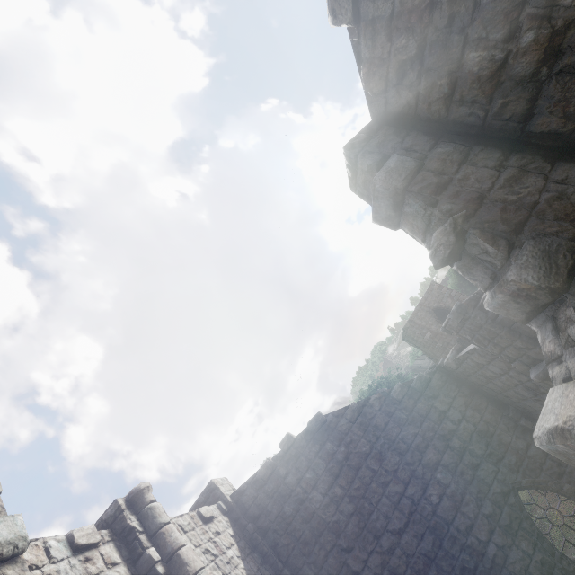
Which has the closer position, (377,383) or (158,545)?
(158,545)

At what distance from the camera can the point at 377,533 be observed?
29.8 ft

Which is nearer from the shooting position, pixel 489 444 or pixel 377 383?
pixel 489 444

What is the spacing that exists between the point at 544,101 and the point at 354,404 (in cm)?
1025

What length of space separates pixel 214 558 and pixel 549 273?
9880mm

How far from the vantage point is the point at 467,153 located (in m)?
4.00

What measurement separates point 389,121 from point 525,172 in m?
2.14

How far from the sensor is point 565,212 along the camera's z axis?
3.19 meters

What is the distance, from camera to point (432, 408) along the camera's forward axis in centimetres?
1048

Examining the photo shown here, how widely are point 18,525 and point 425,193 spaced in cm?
662

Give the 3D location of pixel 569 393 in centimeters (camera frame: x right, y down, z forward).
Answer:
(257, 96, 262)

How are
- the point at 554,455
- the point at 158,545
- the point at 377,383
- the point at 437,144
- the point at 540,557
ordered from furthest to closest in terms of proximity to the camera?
1. the point at 377,383
2. the point at 540,557
3. the point at 158,545
4. the point at 437,144
5. the point at 554,455

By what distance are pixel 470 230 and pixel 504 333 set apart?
178 inches

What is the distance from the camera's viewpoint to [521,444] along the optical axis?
30.8 ft

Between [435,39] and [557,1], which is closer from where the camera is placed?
[557,1]

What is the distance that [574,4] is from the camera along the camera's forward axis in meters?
2.70

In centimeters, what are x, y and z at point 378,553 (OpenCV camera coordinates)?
(280, 817, 882)

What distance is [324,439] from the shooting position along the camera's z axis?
424 inches

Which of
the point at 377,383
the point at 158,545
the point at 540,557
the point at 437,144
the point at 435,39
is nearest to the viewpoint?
the point at 435,39

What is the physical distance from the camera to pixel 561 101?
3.27m

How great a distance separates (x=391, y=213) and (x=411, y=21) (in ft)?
7.57

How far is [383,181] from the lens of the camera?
4.02 m

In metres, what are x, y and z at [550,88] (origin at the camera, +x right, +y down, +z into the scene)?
(2.96, -2.24, 3.24)
